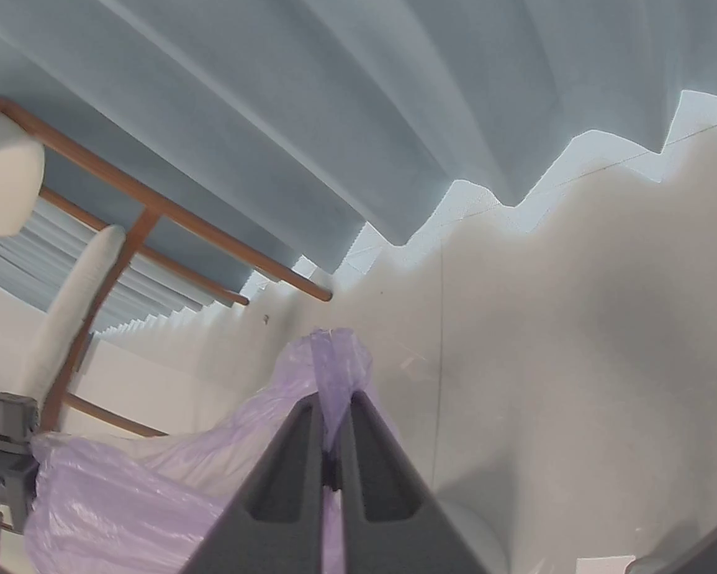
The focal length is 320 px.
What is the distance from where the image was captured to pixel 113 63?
0.299 metres

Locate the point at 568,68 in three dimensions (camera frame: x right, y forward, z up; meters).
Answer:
(0.275, 0.309, 0.262)

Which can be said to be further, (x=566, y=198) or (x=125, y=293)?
(x=125, y=293)

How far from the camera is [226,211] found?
53.4cm

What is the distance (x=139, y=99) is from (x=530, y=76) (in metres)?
0.527

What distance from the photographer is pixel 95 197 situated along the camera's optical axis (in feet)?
1.822

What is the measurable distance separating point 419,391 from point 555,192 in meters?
0.350

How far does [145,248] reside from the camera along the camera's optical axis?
2.264 feet

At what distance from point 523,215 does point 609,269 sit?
15.1cm

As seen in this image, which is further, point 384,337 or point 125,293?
point 125,293

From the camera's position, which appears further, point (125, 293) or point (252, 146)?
point (125, 293)

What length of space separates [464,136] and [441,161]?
0.109 m

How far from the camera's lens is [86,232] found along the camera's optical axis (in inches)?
26.16

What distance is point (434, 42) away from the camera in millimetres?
256

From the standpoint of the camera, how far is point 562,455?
31.3cm

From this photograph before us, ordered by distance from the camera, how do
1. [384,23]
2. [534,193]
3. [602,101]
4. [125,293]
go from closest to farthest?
1. [384,23]
2. [602,101]
3. [534,193]
4. [125,293]

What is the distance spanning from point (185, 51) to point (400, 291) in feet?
1.550

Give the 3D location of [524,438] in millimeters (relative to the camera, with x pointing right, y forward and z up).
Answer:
(195, 349, -182)

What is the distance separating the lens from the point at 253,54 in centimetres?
29.6

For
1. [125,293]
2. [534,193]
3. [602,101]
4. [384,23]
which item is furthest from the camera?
[125,293]

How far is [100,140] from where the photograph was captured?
0.362 metres

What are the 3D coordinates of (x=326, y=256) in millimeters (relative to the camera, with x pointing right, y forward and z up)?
(-63, 628, 58)

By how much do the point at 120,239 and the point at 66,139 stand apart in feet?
0.565
